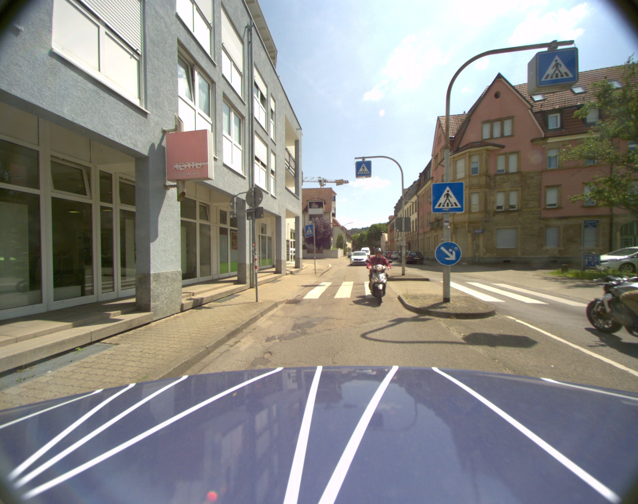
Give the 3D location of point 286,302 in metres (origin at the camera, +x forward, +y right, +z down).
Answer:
(7.47, -1.12, 1.60)

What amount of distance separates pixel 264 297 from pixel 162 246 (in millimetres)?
3747

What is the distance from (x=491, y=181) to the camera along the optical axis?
803 inches

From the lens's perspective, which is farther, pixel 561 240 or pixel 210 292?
pixel 561 240

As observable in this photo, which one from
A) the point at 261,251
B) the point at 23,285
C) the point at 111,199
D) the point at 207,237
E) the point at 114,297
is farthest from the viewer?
the point at 261,251

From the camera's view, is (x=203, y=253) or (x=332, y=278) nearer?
(x=203, y=253)

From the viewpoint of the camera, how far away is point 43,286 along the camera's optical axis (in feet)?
16.4

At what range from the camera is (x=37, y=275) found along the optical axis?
4.09 metres

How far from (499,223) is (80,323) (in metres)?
26.7

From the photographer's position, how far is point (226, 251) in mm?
9919

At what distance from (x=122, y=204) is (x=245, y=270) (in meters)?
6.33

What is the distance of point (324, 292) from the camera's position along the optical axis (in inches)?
356

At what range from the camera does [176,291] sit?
5.19m

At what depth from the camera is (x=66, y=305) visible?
4.60 m

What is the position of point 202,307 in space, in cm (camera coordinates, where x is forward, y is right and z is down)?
(599, -315, 141)

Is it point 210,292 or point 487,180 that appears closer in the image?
point 210,292

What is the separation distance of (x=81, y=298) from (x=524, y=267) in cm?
1999

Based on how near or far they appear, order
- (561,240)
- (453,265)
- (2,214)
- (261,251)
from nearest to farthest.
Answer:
(2,214), (261,251), (453,265), (561,240)

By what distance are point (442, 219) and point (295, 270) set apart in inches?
731

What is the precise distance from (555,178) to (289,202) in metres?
22.8

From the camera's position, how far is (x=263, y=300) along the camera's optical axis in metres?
7.48

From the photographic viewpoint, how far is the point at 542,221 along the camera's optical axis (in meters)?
19.4

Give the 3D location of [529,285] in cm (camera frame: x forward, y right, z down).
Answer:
(806, 754, 113)
